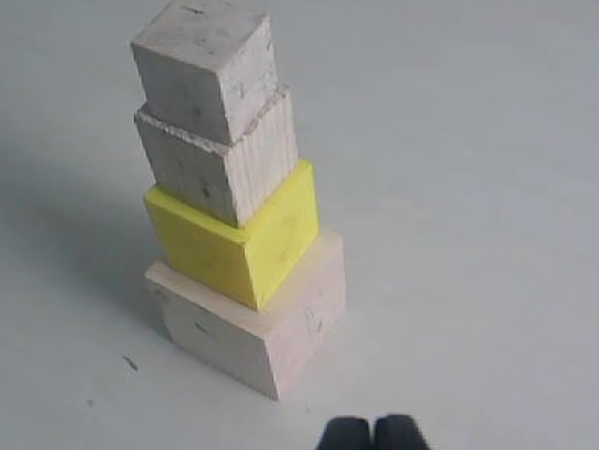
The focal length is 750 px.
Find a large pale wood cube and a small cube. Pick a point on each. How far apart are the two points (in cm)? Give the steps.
Large pale wood cube: pixel (224, 180), depth ≈ 32.4 cm
Small cube: pixel (204, 53), depth ≈ 28.9 cm
Gap in the image plane ≈ 4.4 cm
Depth gap = 32.4 - 28.9 = 3.5 cm
Distance = sqrt(gap in the image plane^2 + depth gap^2) = sqrt(4.4^2 + 3.5^2) = 5.6 cm
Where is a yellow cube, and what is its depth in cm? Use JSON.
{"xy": [245, 262], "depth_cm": 35.9}
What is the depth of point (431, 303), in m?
0.491
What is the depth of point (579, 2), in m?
0.667
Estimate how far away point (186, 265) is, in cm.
39.8
